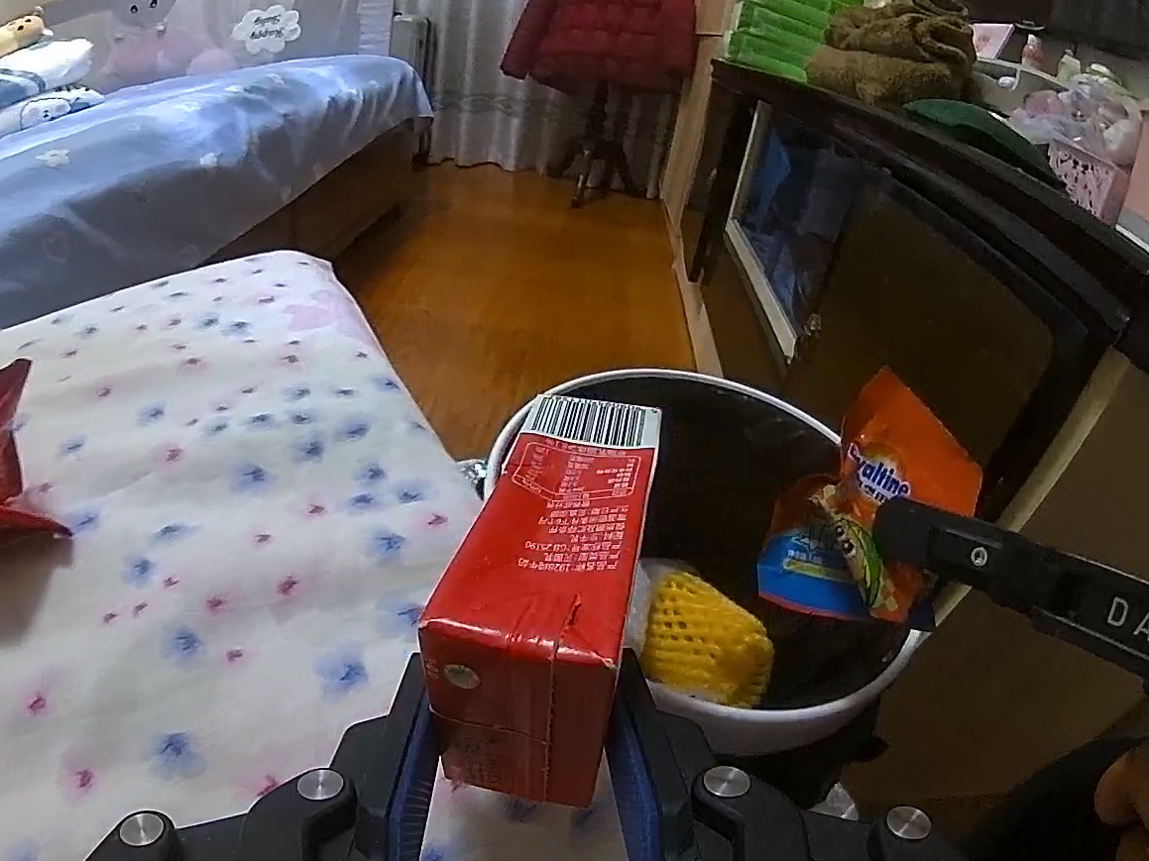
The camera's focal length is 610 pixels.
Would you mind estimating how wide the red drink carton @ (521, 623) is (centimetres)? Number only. 2.9
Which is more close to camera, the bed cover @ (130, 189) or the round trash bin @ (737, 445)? round trash bin
